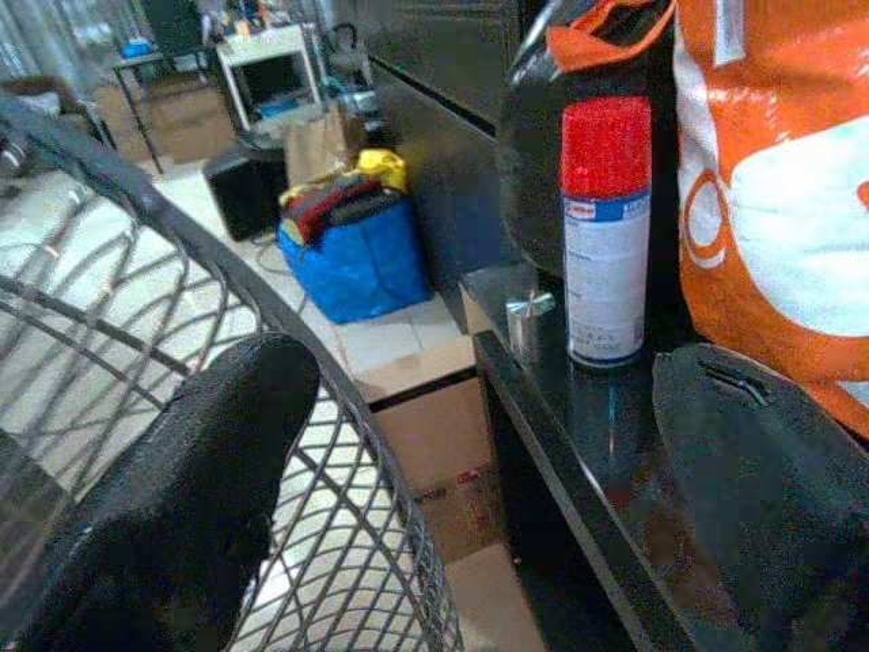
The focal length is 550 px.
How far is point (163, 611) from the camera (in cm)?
6.1
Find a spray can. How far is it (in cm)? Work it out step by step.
Pixel: (607, 224)
Edges: (606, 97), (606, 363)
Size in pixels = 363 - 97 = 266 px
True size ≈ 19.0 cm
Distance from the camera = focal length · true size / size in pixels = 550 · 19.0 / 266 = 39.3 cm
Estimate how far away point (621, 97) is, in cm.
35.3
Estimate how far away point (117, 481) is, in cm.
6.2
